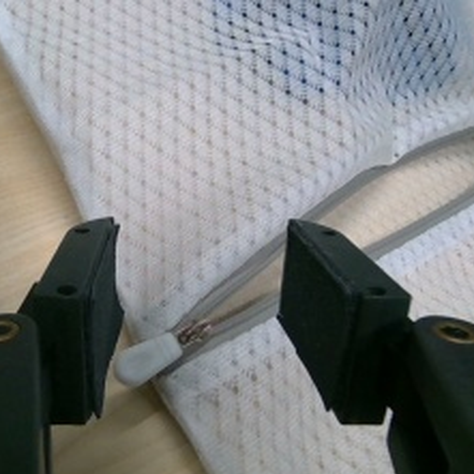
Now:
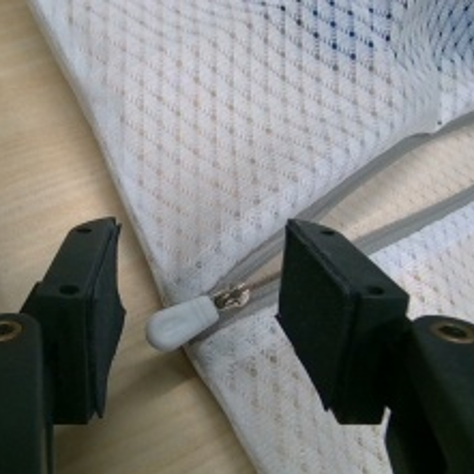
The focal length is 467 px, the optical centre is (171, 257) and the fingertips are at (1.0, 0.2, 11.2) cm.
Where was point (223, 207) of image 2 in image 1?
[186, 247]
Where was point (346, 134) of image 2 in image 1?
[300, 174]
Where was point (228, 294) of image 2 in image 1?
[190, 331]
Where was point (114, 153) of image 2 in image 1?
[84, 199]
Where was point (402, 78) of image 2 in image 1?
[352, 119]
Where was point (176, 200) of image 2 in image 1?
[143, 241]
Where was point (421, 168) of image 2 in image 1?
[380, 198]
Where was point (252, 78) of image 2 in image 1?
[211, 124]
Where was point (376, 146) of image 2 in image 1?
[329, 184]
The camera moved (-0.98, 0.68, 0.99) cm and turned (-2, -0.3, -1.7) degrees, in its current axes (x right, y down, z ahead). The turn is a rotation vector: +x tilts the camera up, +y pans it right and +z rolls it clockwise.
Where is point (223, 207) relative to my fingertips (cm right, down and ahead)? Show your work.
Same point in image 1: (186, 247)
Lens distortion: small
Corrected for the turn = (186, 247) rotated by (2, 0.3, 1.7) degrees = (189, 231)
Parallax in x = 189 − 223 = -34 px
Pixels from centre = 189 − 171 = 18 px
Depth = (focal length × move right − pixels from centre × move ahead) / parallax = (467 × (-0.98) − 18 × 0.99) / (-34) = (-457.66 − 17.82) / (-34) = -475.48 / (-34) = 14.0 cm
Right of the camera = (x − centre x) × depth / focal length = (223 − 171) × 14.0 / 467 = 1.6 cm
Down from the camera = (y − centre y) × depth / focal length = (207 − 257) × 14.0 / 467 = -1.5 cm
From the fingertips = (right, down, depth) − fingertips = (1.6, -1.5, 14.0) − (1.0, 0.2, 11.2) = (0.6, -1.7, 2.8) cm
Is that point where the fingertips would close? no
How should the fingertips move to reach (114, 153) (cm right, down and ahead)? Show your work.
Same point in image 1: (84, 199)
Lens distortion: small
Corrected for the turn = (84, 199) rotated by (2, 0.3, 1.7) degrees = (88, 180)
Parallax in y = 180 − 153 = 27 px
Pixels from centre = 180 − 257 = -77 px
Depth = (focal length × move down − pixels from centre × move ahead) / parallax = (467 × 0.68 − (-77) × 0.99) / 27 = (317.56 − (-76.23)) / 27 = 393.79 / 27 = 14.6 cm
Right of the camera = (x − centre x) × depth / focal length = (114 − 171) × 14.6 / 467 = -1.8 cm
Down from the camera = (y − centre y) × depth / focal length = (153 − 257) × 14.6 / 467 = -3.3 cm
From the fingertips = (right, down, depth) − fingertips = (-1.8, -3.3, 14.6) − (1.0, 0.2, 11.2) = (-2.8, -3.5, 3.4) cm
Is that point where the fingertips would close? no
